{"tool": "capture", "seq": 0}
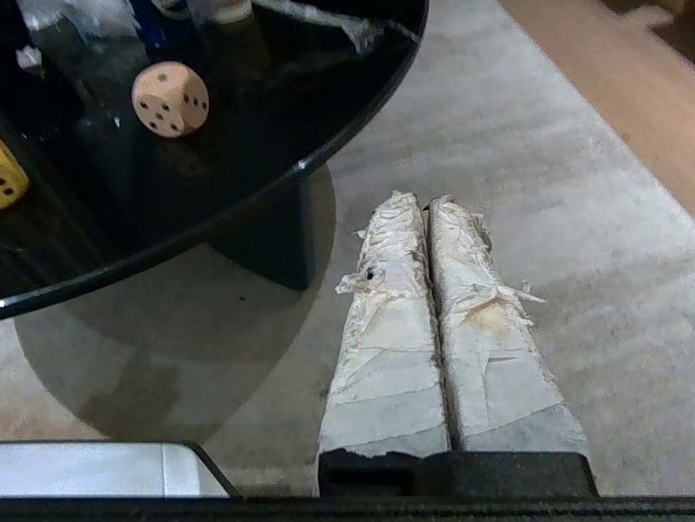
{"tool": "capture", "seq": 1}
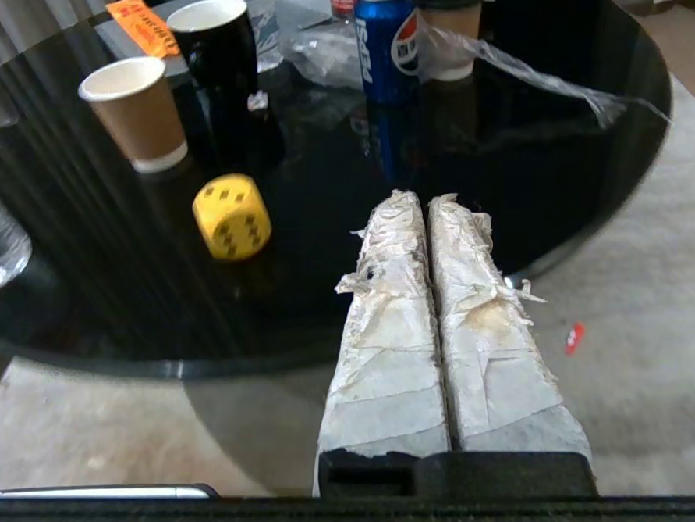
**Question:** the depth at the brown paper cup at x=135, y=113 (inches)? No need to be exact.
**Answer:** About 19 inches

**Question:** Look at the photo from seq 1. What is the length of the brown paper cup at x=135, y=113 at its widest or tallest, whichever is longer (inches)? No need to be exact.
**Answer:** About 5 inches

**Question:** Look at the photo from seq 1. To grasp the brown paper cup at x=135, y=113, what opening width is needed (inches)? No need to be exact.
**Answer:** About 3 inches

